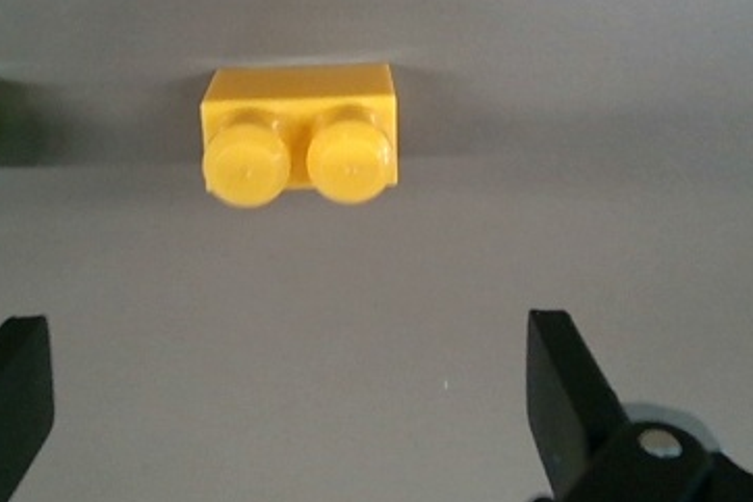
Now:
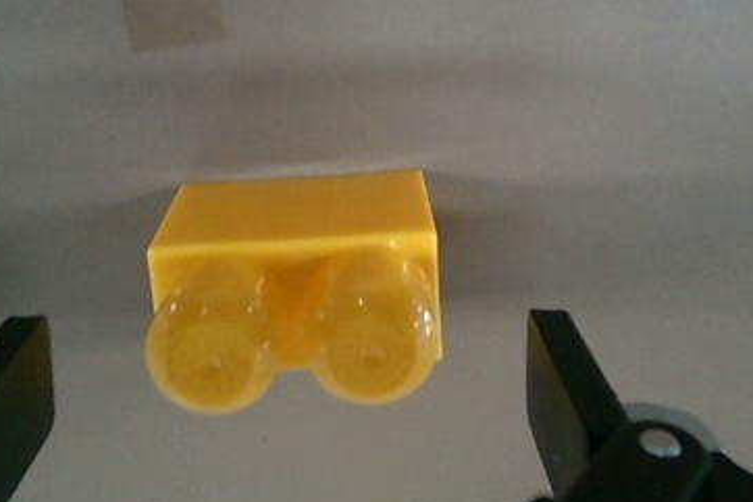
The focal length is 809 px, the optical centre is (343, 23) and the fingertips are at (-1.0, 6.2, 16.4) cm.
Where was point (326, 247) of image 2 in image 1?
[320, 105]
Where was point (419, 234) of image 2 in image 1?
[384, 98]
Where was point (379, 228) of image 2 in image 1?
[356, 94]
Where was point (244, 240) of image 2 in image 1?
[265, 100]
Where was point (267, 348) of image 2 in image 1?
[281, 166]
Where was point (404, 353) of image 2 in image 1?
[370, 170]
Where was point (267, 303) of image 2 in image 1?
[281, 137]
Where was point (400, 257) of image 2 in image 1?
[370, 111]
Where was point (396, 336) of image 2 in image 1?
[366, 158]
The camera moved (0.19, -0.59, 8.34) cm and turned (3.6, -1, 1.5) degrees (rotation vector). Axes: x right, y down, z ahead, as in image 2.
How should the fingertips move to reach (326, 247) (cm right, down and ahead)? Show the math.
Same point in image 1: (320, 105)
Lens distortion: small
Without the rotation = (320, 105) rotated by (-3.6, 1, -1.5) degrees = (337, 157)
Shift in y = 157 - 247 = -90 px
Pixels from centre = 157 - 23 = 134 px
Depth = (focal length · move down - pixels from centre · move ahead) / shift = (809 · (-0.59) - 134 · 8.34) / (-90) = (-477.31 - 1117.56) / (-90) = -1594.87 / (-90) = 17.7 cm
Right of the camera = (x - centre x) · depth / focal length = (326 - 343) · 17.7 / 809 = -0.4 cm
Down from the camera = (y - centre y) · depth / focal length = (247 - 23) · 17.7 / 809 = 4.9 cm
From the fingertips = (right, down, depth) - fingertips = (-0.4, 4.9, 17.7) - (-1.0, 6.2, 16.4) = (0.6, -1.3, 1.3) cm
Would the fingertips close on that exact spot? maybe
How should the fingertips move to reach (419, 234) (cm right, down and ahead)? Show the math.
Same point in image 1: (384, 98)
Lens distortion: small
Without the rotation = (384, 98) rotated by (-3.6, 1, -1.5) degrees = (401, 148)
Shift in y = 148 - 234 = -86 px
Pixels from centre = 148 - 23 = 125 px
Depth = (focal length · move down - pixels from centre · move ahead) / shift = (809 · (-0.59) - 125 · 8.34) / (-86) = (-477.31 - 1042.5) / (-86) = -1519.81 / (-86) = 17.7 cm
Right of the camera = (x - centre x) · depth / focal length = (419 - 343) · 17.7 / 809 = 1.7 cm
Down from the camera = (y - centre y) · depth / focal length = (234 - 23) · 17.7 / 809 = 4.6 cm
From the fingertips = (right, down, depth) - fingertips = (1.7, 4.6, 17.7) - (-1.0, 6.2, 16.4) = (2.7, -1.6, 1.3) cm
Would the fingertips close on that exact spot? maybe
